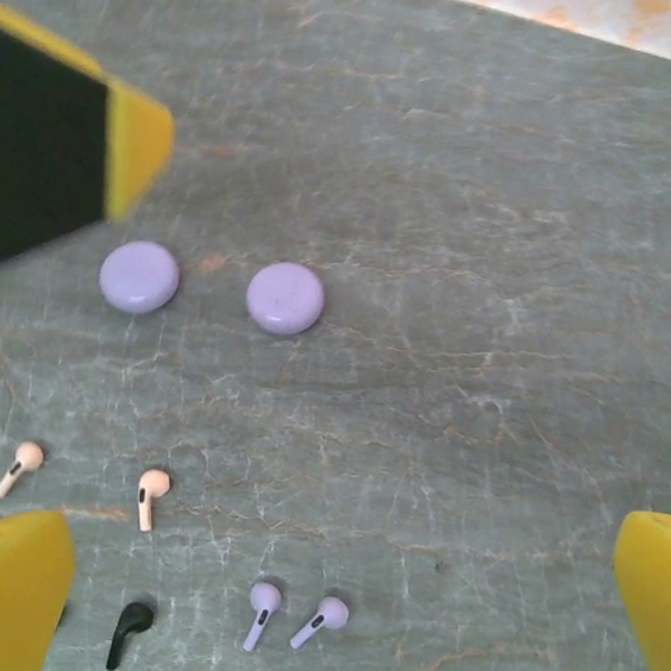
<question>An arm moving in from the image's right side grabs the first object it reaches horizontally. Which is it, the tiny pink earbud at (30, 455) or the round lavender disc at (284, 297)?</question>
<answer>The round lavender disc</answer>
<question>Should someone who says the tiny pink earbud at (30, 455) appears left of the gripper in the wrist camera view be corrected?</question>
<answer>No</answer>
